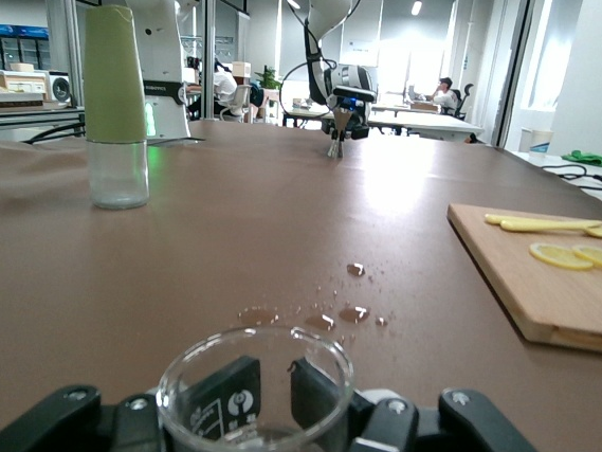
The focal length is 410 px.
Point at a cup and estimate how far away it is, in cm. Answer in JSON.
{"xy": [256, 396], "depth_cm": 13.6}
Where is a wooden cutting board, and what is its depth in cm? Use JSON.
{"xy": [590, 310], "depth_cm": 31.5}
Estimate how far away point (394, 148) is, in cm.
131.6
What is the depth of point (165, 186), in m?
0.64
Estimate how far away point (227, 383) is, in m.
0.13
